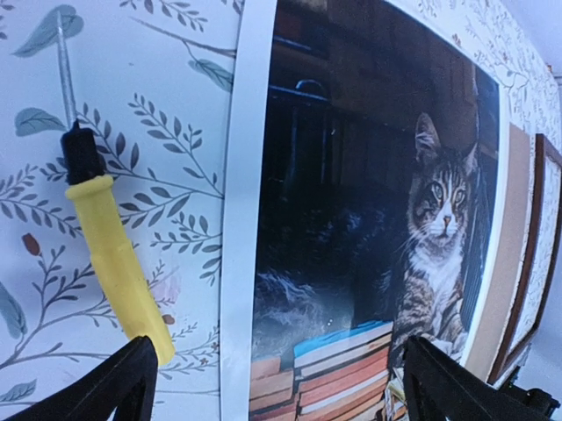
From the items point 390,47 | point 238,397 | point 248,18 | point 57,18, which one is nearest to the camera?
point 57,18

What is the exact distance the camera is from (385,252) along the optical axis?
7.06 inches

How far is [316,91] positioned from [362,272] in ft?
0.348

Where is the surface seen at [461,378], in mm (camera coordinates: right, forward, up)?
(50, 62, -47)

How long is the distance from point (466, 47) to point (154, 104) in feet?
0.894

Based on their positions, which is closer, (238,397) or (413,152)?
(238,397)

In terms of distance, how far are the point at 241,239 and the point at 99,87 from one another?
9.0 centimetres

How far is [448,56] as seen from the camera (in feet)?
0.648

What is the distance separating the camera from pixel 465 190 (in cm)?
22.4

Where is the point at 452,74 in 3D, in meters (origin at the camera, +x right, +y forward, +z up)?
(0.144, 0.202, 0.109)

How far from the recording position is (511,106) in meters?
0.280

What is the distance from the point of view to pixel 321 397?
0.173 metres

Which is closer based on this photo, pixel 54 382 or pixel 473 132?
pixel 54 382

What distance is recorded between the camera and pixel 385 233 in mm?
177

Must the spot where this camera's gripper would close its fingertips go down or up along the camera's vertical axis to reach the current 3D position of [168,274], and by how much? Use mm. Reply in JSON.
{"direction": "up", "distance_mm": 23}

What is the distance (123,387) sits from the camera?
0.235ft

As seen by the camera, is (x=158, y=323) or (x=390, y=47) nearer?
(x=158, y=323)

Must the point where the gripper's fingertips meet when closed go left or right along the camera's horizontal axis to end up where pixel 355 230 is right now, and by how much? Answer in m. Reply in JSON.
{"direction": "right", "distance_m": 0.043}

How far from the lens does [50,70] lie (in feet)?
0.282

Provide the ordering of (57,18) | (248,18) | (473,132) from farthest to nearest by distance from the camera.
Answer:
1. (473,132)
2. (248,18)
3. (57,18)

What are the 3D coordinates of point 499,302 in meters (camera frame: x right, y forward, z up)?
(0.300, 0.317, -0.130)

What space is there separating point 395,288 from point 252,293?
10.7 cm

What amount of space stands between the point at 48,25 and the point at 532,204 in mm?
568

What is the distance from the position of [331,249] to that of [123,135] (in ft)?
0.380

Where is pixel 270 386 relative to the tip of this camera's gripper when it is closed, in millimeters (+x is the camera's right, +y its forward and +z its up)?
(-5, 58, -52)

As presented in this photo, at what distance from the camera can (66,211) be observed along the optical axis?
3.83 inches

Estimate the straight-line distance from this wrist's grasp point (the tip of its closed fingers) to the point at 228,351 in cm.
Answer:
5.4
